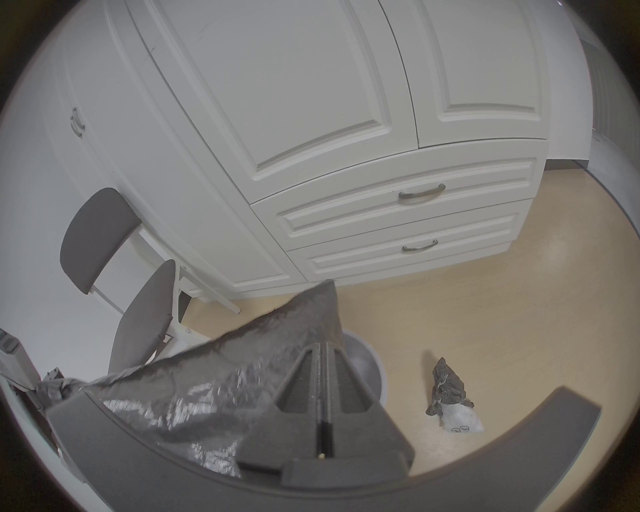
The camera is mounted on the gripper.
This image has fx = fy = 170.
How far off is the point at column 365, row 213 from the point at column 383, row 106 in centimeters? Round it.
approx. 23 centimeters
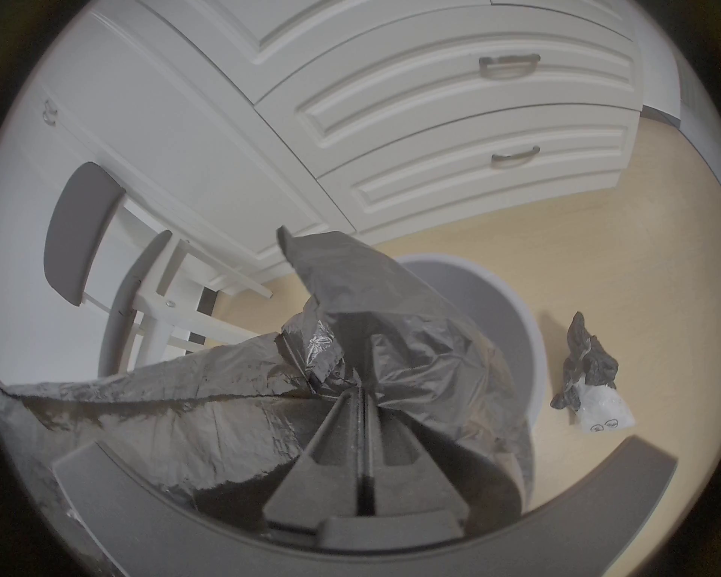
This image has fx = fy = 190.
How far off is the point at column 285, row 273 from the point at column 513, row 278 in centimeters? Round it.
approx. 70 centimeters
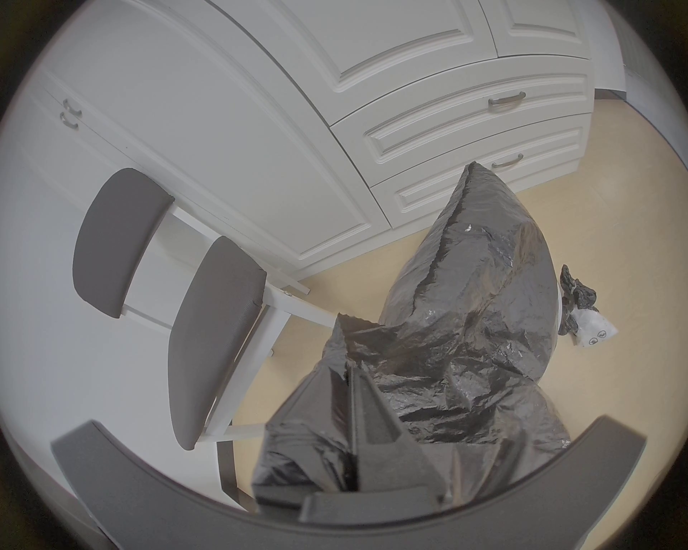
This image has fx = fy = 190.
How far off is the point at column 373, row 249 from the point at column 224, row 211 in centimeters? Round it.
approx. 52 centimeters
